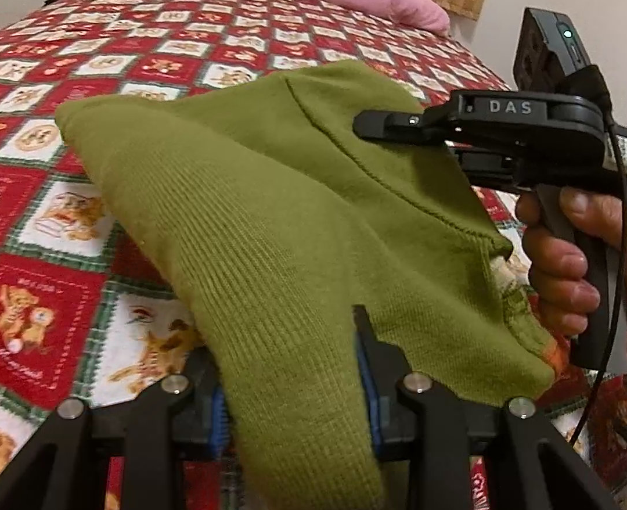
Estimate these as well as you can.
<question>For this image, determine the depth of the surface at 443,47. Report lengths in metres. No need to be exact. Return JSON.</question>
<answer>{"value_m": 1.02}</answer>
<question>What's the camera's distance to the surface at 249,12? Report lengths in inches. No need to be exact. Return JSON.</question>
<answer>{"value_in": 30}</answer>
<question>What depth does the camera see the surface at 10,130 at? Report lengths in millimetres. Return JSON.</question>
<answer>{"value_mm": 264}</answer>
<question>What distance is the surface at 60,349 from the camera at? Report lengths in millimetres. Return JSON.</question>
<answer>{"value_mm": 158}</answer>
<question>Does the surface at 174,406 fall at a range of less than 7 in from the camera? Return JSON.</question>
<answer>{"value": true}</answer>
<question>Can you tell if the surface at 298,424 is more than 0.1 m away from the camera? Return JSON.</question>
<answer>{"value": false}</answer>
